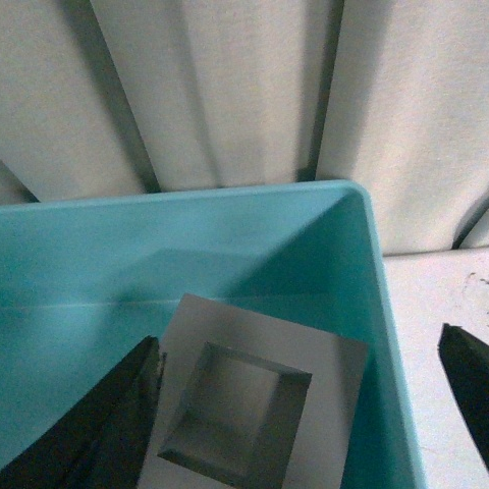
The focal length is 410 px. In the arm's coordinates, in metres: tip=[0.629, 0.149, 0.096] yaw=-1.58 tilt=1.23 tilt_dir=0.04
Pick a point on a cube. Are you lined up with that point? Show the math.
Cube: pixel (250, 409)
Spot straight below the gripper: (296, 430)
Error right in the picture ~ -0.018 m
Error up in the picture ~ 0.010 m
Picture right, in the arm's axes = (cos(yaw), sin(yaw)) = (cos(-1.58), sin(-1.58)) = (-0.009, -1.000)
Picture up, in the arm's axes = (-sin(yaw), cos(yaw)) = (1.000, -0.009)
Move = error right * picture right + error up * picture up = -0.018 * (-0.009, -1.000) + 0.010 * (1.000, -0.009) = (0.010, 0.018) m
Goal = tip + move = (0.629, 0.149) + (0.010, 0.018) = (0.639, 0.167) m
Length of the move = sqrt(0.010**2 + 0.018**2) = 0.021 m
Lined up (within 0.02 m)? 0.021 >= 0.02, so no
